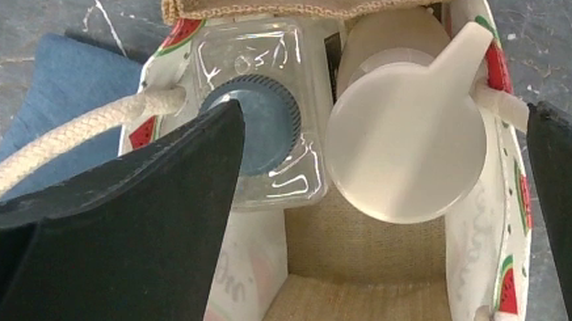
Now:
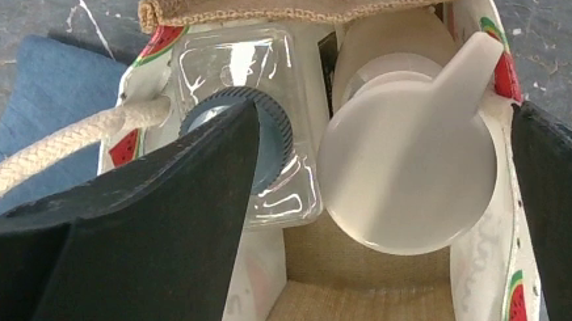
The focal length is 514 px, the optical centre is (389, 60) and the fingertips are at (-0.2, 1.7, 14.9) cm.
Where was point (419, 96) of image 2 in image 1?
[415, 80]
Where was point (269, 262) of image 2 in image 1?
[272, 254]
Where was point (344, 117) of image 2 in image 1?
[347, 100]
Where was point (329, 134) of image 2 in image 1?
[334, 116]
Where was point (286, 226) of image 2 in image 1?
[293, 206]
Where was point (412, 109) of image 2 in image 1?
[409, 92]
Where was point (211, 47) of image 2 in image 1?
[228, 38]
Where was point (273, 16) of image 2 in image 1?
[285, 11]
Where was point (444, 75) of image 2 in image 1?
[439, 61]
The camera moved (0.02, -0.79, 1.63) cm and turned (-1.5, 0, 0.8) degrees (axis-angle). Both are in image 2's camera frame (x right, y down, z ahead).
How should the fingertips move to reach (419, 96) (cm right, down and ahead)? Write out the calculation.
Same point in image 1: (415, 80)
Lens distortion: small
With the camera's turn undone = (415, 80) rotated by (1.5, 0, -0.8) degrees = (415, 66)
Parallax in y = 66 − 96 = -30 px
Pixels from centre = 66 − 60 = 6 px
Depth = (focal length × move down − pixels from centre × move ahead) / parallax = (514 × (-0.79) − 6 × 1.63) / (-30) = (-406.06 − 9.78) / (-30) = -415.84 / (-30) = 13.9 cm
Right of the camera = (x − centre x) × depth / focal length = (419 − 389) × 13.9 / 514 = 0.8 cm
Down from the camera = (y − centre y) × depth / focal length = (96 − 60) × 13.9 / 514 = 1.0 cm
From the fingertips = (right, down, depth) − fingertips = (0.8, 1.0, 13.9) − (-0.2, 1.7, 14.9) = (1.0, -0.7, -1.0) cm
Is that point where the fingertips would close? maybe
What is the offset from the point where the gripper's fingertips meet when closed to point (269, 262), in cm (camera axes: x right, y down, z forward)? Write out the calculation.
Same point in image 1: (272, 254)
Lens distortion: small
With the camera's turn undone = (272, 254) rotated by (1.5, 0, -0.8) degrees = (276, 240)
Parallax in y = 240 − 262 = -22 px
Pixels from centre = 240 − 60 = 180 px
Depth = (focal length × move down − pixels from centre × move ahead) / parallax = (514 × (-0.79) − 180 × 1.63) / (-22) = (-406.06 − 293.4) / (-22) = -699.46 / (-22) = 31.8 cm
Right of the camera = (x − centre x) × depth / focal length = (269 − 389) × 31.8 / 514 = -7.4 cm
Down from the camera = (y − centre y) × depth / focal length = (262 − 60) × 31.8 / 514 = 12.5 cm
From the fingertips = (right, down, depth) − fingertips = (-7.4, 12.5, 31.8) − (-0.2, 1.7, 14.9) = (-7.2, 10.8, 16.9) cm
Is that point where the fingertips would close? no
